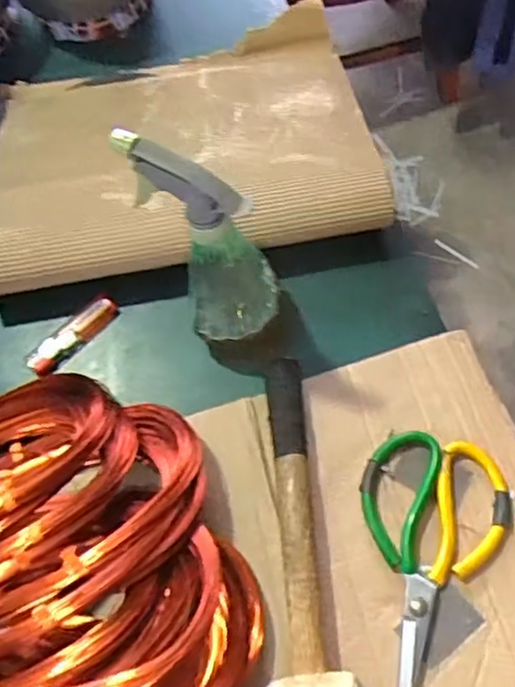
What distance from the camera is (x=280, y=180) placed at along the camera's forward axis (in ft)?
1.888

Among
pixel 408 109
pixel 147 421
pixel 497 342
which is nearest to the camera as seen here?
pixel 147 421

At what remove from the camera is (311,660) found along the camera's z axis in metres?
0.436

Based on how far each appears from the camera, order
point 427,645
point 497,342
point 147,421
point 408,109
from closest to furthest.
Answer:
point 427,645
point 147,421
point 497,342
point 408,109

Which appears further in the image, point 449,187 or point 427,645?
point 449,187

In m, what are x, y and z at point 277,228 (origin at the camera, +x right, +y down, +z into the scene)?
(0.018, -0.100, 0.572)

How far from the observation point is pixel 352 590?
1.557 ft

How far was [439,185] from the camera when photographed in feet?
5.330

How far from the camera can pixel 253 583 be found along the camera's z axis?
0.481m

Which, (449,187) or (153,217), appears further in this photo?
(449,187)

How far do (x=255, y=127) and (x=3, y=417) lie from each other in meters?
0.333

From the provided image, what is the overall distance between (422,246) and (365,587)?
1150 millimetres

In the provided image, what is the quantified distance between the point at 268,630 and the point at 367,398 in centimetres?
18.4

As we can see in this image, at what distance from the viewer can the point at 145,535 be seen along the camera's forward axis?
0.454m

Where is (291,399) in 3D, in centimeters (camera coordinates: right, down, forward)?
(2.7, 4.3, 52.0)

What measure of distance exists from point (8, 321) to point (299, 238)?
0.263 meters

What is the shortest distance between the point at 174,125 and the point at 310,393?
0.974 ft

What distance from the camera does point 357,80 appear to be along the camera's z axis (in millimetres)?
1785

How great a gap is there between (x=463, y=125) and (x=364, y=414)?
140.8 cm

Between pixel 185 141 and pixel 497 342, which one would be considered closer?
pixel 185 141

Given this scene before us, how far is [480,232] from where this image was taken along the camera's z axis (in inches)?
61.15

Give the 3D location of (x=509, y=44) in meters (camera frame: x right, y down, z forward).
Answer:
(0.584, -0.693, 1.466)

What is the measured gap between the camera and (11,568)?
1.449 ft
